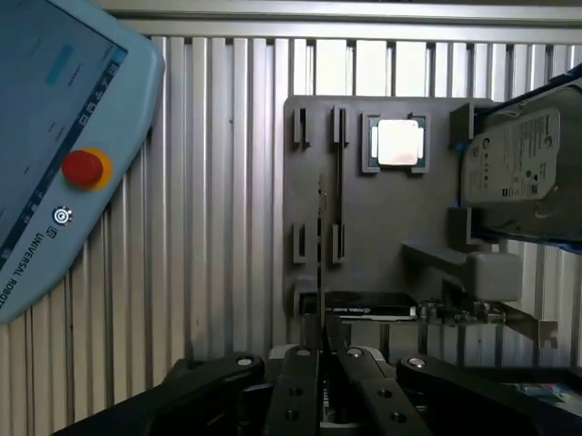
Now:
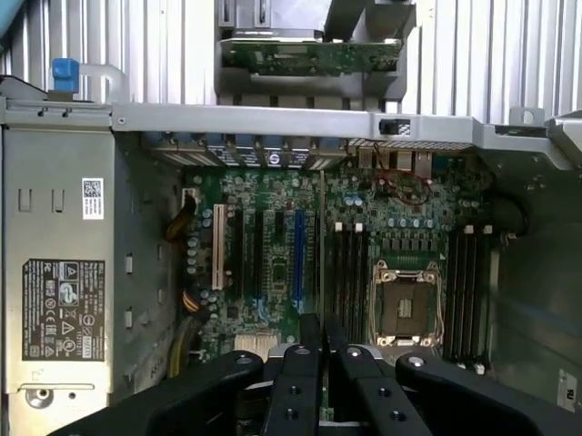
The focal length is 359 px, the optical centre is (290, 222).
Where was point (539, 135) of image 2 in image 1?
out of view
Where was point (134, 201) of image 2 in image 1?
out of view
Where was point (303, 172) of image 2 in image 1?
hidden
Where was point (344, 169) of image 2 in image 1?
hidden
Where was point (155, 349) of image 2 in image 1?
out of view
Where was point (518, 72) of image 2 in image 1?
out of view
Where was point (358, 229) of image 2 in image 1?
out of view
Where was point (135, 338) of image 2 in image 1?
out of view
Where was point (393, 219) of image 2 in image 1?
out of view
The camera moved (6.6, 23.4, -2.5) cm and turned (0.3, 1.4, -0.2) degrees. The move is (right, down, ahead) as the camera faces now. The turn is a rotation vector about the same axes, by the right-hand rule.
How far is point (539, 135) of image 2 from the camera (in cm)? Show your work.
Same point in image 1: out of view, so can't triangulate
Depth by eye ≈ 24.4 cm
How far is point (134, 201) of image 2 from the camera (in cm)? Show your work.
Same point in image 1: out of view, so can't triangulate
Depth by eye ≈ 25.5 cm
